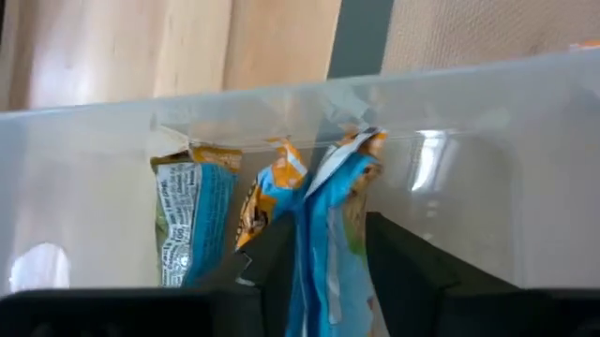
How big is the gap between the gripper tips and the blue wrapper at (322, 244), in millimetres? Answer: 8 millimetres
